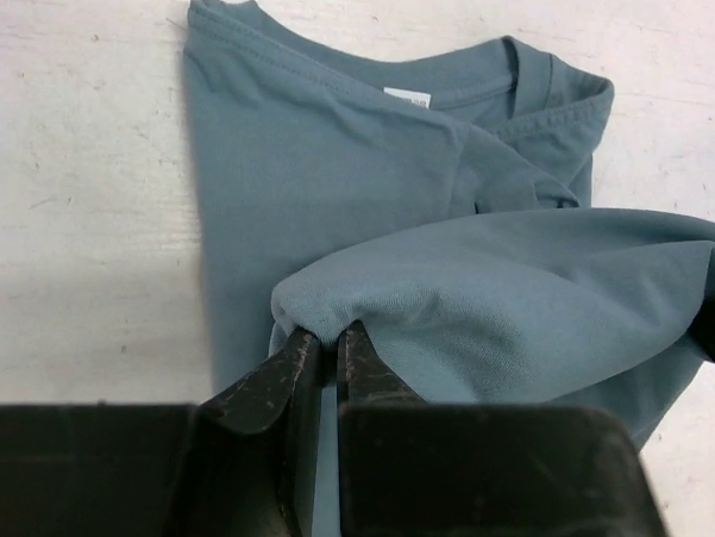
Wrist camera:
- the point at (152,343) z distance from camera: 21.4 cm.
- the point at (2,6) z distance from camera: 19.4 cm.
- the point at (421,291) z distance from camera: 14.7 cm.
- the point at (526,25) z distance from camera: 27.9 cm.
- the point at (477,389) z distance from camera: 16.1 cm.
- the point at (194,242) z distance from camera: 22.0 cm.
